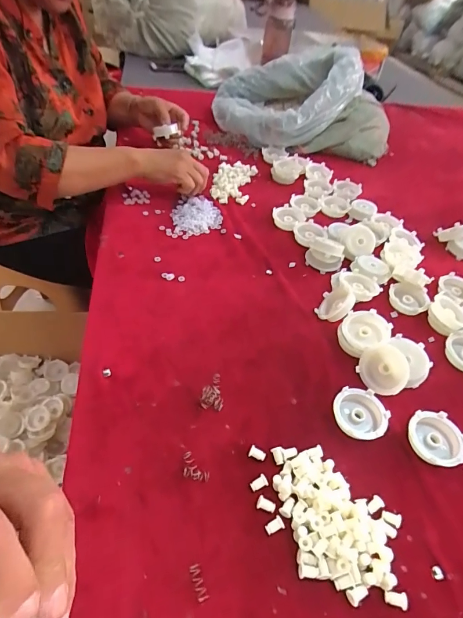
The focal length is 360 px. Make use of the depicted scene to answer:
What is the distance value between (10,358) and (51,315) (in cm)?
20.0

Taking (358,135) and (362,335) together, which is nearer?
(362,335)

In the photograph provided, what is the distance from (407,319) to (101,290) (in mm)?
433

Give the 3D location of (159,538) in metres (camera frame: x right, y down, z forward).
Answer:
(-0.062, 0.197, 0.313)

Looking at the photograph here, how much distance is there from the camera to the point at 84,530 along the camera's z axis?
311 mm

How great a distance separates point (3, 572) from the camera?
0.500 feet

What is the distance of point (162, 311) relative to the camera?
1.583 feet

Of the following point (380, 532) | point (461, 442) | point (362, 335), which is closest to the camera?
point (380, 532)

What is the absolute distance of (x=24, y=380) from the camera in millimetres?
932

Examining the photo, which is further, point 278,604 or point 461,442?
point 461,442

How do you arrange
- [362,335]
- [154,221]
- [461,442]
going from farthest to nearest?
1. [154,221]
2. [362,335]
3. [461,442]

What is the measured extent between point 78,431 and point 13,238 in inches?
21.75

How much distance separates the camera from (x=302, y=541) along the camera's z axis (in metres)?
0.31

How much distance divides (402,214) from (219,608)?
0.67 metres

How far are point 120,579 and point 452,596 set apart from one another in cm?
27.7

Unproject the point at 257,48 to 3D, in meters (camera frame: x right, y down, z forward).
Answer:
(0.089, -0.879, 1.227)

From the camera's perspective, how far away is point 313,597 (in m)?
0.30

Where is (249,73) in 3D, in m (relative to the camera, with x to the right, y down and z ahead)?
(0.046, -0.614, 0.949)

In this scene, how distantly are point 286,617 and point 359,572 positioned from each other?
0.07 metres

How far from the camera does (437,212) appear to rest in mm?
700

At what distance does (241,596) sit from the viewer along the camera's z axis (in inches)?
11.54

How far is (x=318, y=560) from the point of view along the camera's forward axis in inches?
12.19

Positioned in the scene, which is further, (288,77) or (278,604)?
(288,77)
